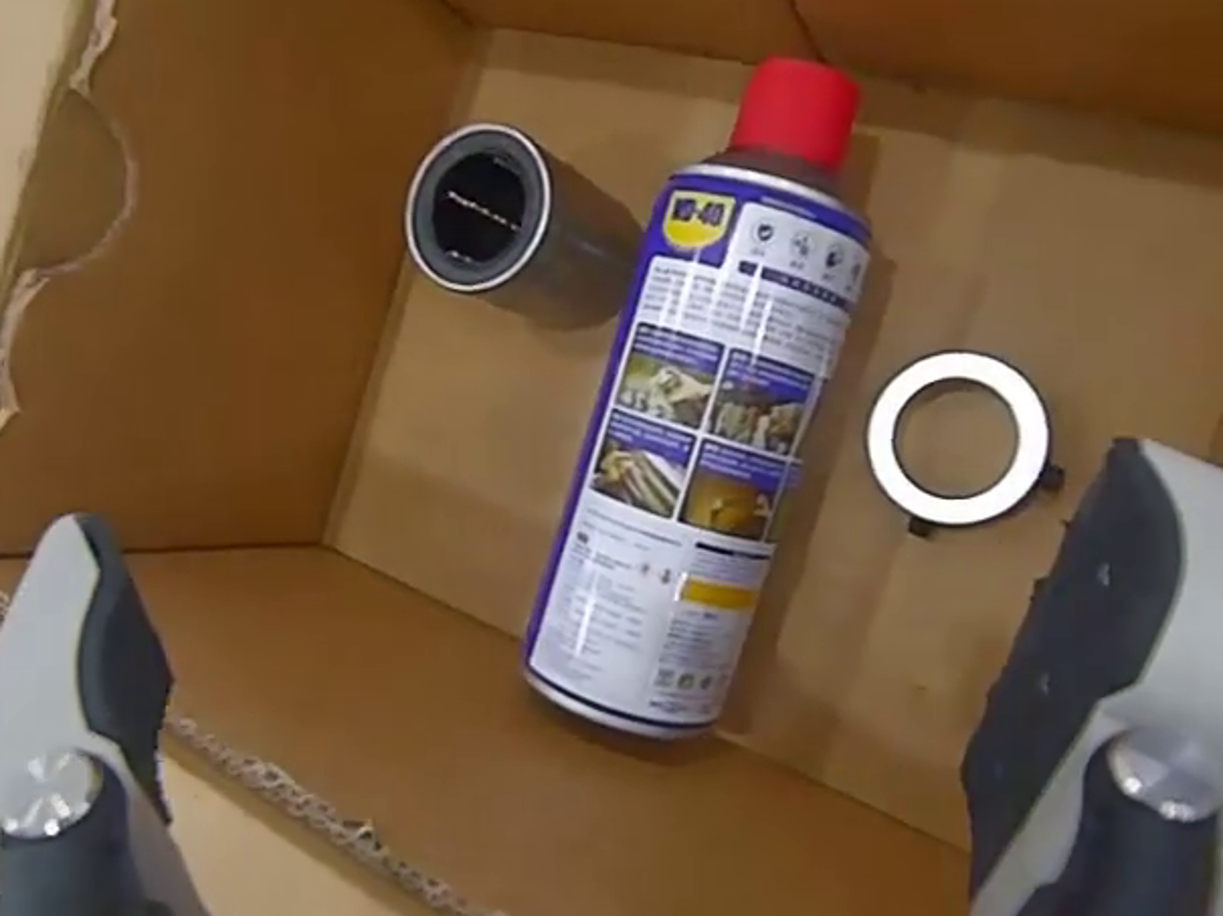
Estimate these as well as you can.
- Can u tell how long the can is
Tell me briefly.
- Lengthwise, the can comes in at around 20.0 centimetres.
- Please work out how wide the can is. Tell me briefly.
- The span of the can from edge to edge is 5.9 centimetres.
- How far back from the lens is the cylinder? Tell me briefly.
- The depth of the cylinder is 30.2 centimetres.
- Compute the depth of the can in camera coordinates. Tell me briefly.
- From where the picture was taken, the can is about 26.7 centimetres away.
